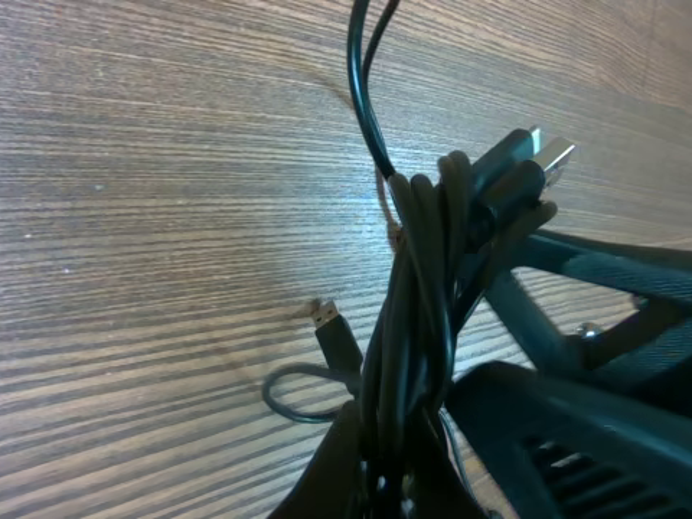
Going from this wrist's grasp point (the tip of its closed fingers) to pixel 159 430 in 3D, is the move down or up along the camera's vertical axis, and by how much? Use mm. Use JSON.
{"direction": "down", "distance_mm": 32}

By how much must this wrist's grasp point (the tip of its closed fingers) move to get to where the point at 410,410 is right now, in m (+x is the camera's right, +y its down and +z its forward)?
(0.004, -0.007, -0.012)

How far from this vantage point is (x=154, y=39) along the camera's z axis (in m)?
0.17

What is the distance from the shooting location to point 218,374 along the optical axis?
0.19 metres

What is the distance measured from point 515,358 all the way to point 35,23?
291 mm

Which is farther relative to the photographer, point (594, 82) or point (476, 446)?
point (594, 82)

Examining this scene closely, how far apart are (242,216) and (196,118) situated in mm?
40

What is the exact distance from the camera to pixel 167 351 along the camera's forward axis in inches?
7.18

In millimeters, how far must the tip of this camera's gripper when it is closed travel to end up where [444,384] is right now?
17

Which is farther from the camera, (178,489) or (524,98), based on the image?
(524,98)

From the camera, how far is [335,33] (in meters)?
0.20

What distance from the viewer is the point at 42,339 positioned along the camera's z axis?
16.1cm

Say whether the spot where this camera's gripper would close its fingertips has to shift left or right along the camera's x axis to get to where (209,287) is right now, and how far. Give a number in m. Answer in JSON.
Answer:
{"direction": "left", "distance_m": 0.060}

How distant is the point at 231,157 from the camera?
0.18 meters

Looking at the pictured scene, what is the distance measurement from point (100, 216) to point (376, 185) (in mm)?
116

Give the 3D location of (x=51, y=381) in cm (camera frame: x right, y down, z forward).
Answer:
(-9.8, 4.1, 16.3)

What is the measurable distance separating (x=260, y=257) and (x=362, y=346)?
0.07 metres

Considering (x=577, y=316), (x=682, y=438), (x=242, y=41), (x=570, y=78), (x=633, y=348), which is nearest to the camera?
(x=682, y=438)

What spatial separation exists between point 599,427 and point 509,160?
0.215ft

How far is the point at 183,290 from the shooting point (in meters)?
0.18

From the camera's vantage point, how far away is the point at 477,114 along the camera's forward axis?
254 millimetres

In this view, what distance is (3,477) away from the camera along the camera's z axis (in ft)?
0.53

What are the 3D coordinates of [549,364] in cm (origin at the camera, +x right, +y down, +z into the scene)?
(6.2, 3.2, 13.6)

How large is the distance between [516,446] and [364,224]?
0.15 meters

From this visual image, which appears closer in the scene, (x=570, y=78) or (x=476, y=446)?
(x=476, y=446)

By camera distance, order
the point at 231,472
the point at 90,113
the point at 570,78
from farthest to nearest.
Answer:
the point at 570,78, the point at 231,472, the point at 90,113

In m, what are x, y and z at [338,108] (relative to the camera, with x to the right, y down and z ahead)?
(-0.003, -0.066, 0.207)
